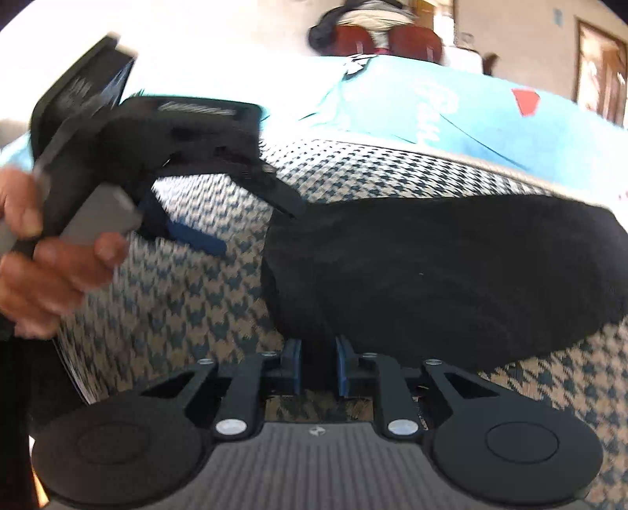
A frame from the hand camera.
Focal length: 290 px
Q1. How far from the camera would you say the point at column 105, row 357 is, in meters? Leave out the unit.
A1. 0.17

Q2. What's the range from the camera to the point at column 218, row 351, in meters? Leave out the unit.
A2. 0.18

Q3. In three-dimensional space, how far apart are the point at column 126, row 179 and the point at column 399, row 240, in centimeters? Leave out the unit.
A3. 21

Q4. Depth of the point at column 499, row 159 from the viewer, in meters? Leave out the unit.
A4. 0.41

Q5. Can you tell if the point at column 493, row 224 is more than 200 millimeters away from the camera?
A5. Yes.

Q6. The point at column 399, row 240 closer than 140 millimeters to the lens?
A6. No.

